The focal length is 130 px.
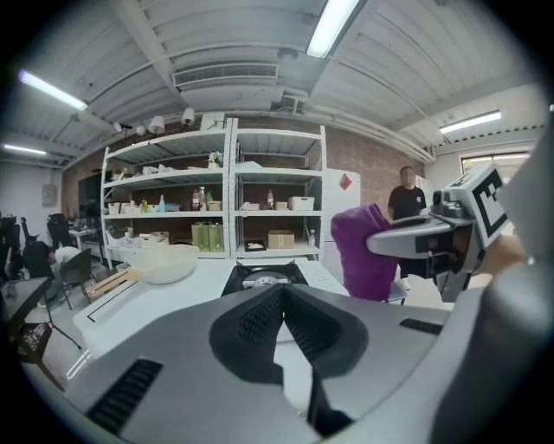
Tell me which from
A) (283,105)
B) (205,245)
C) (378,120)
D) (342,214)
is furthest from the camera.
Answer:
(378,120)

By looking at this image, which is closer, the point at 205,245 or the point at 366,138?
the point at 205,245

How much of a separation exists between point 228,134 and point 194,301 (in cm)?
142.1

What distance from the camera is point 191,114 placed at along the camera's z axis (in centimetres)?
111.7

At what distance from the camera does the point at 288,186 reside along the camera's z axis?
1.941 metres

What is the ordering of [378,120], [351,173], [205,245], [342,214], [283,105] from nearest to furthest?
[342,214]
[205,245]
[351,173]
[283,105]
[378,120]

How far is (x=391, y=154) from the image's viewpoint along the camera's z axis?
223.6 centimetres

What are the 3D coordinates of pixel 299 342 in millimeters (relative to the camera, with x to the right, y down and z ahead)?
(15, 92, 78)

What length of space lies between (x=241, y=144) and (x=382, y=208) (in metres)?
2.838

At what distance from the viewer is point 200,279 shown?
455mm

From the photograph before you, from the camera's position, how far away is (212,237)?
4.108 ft

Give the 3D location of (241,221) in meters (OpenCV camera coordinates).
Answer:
(-0.543, -0.001, 1.843)

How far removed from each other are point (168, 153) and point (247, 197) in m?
1.360

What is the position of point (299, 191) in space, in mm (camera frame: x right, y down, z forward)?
(297, -467, 1965)

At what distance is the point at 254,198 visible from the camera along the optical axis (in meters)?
1.886

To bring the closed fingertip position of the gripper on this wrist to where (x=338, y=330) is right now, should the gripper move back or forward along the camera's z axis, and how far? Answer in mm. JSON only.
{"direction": "back", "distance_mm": 59}

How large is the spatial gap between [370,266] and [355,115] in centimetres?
246.5

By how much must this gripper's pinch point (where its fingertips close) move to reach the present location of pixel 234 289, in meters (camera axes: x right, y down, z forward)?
(-0.119, 0.112, 0.180)

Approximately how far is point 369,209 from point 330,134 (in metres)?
2.537

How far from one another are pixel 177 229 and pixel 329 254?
7.290 feet

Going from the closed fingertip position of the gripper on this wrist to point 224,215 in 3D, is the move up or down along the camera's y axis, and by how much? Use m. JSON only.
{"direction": "up", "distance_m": 0.114}

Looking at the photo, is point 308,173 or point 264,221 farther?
point 264,221

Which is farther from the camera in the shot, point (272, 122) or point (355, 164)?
point (355, 164)

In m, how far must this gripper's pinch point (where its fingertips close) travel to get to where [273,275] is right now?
0.279

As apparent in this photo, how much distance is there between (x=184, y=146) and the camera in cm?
133.1

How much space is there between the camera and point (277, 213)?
51.49 inches

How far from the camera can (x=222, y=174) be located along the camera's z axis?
49.75 inches
